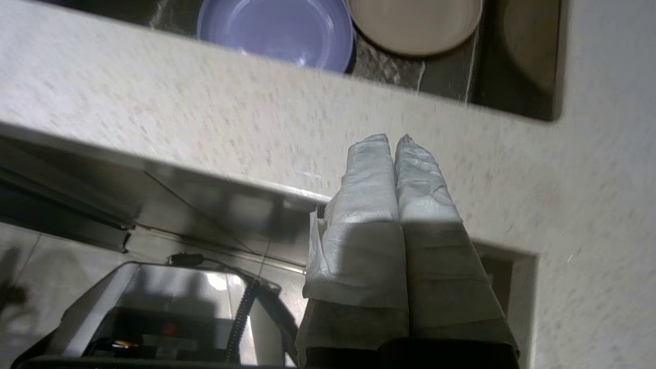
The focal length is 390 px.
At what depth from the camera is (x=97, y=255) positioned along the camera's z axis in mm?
1108

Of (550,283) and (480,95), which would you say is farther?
(480,95)

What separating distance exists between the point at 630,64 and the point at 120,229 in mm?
1107

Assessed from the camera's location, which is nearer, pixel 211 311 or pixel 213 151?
pixel 213 151

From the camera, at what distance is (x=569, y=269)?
0.803 ft

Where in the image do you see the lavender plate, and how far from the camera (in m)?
(276, 13), 0.512 m

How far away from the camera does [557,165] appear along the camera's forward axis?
0.267 metres

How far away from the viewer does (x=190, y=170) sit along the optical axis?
0.893 feet

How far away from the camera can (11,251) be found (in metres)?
1.116

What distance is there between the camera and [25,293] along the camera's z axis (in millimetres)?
1082

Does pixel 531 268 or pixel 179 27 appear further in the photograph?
pixel 179 27

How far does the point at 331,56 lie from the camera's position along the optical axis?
19.67 inches

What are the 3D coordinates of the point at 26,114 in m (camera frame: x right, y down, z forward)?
(-0.211, -0.049, 0.284)

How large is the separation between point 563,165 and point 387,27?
14.36 inches

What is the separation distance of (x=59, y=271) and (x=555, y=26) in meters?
1.261

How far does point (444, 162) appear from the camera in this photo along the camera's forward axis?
0.269 metres

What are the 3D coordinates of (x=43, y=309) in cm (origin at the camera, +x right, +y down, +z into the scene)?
(-74.2, 32.7, 106.9)

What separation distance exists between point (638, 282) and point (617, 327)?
3.5 cm
